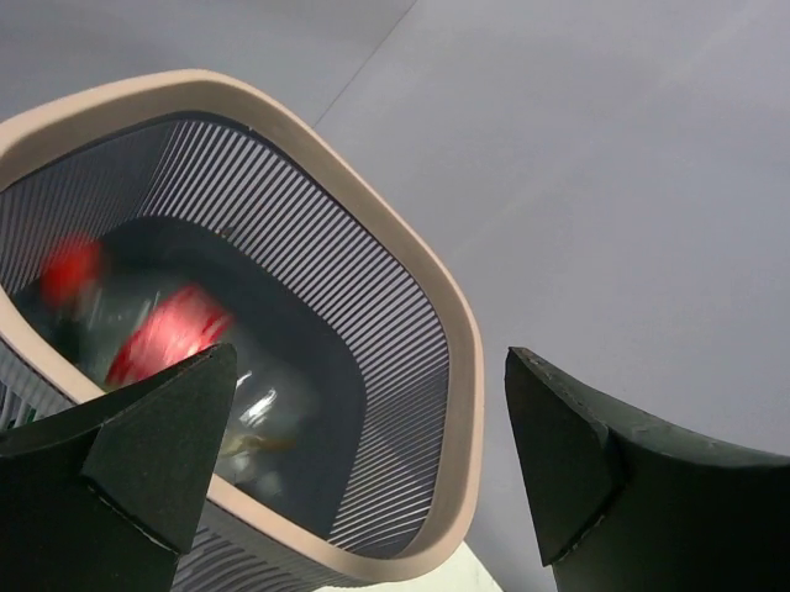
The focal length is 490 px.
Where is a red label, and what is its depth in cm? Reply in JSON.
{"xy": [188, 321], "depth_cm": 36.6}
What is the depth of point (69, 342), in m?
0.31
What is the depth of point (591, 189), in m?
0.52
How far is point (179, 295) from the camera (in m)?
0.37
